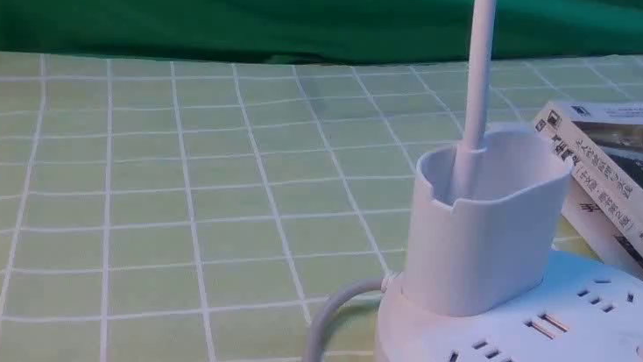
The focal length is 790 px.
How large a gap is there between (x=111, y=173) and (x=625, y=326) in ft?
1.012

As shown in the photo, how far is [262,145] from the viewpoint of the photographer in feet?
1.747

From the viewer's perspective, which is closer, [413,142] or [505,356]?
[505,356]

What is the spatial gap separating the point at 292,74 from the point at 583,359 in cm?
37.5

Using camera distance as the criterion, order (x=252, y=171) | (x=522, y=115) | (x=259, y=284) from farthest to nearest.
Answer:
(x=522, y=115)
(x=252, y=171)
(x=259, y=284)

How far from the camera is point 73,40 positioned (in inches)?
24.79

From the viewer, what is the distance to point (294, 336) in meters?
0.364

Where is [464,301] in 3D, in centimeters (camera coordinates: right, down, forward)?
(5.8, 4.9, 32.7)

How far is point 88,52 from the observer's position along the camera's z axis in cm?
63.5

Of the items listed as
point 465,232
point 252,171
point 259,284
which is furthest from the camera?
point 252,171

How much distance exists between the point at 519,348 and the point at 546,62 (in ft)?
1.333

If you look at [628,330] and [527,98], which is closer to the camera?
[628,330]

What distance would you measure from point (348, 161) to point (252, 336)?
18.2cm

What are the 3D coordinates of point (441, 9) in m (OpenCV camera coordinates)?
(0.091, -0.132, 0.634)

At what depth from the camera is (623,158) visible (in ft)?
1.452

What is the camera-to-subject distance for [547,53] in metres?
0.673

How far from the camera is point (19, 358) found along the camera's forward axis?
34.3cm

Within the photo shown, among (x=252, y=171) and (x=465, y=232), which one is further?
(x=252, y=171)

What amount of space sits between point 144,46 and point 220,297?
313mm

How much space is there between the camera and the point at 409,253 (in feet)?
1.101

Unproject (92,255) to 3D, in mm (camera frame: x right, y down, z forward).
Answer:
(-123, 40, 414)

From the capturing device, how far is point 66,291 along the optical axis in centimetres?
38.6

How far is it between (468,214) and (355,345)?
3.51 inches
